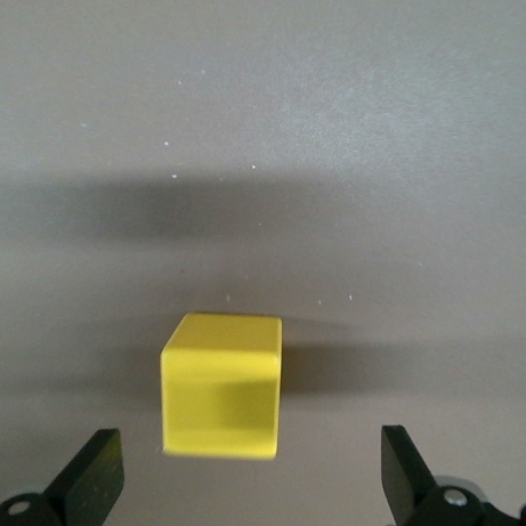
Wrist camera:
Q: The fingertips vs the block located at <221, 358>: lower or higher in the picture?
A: Lower
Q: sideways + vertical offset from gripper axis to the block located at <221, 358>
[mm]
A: Left 14 millimeters, then up 23 millimeters
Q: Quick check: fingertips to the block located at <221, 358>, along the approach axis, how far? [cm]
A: Roughly 2.2 centimeters
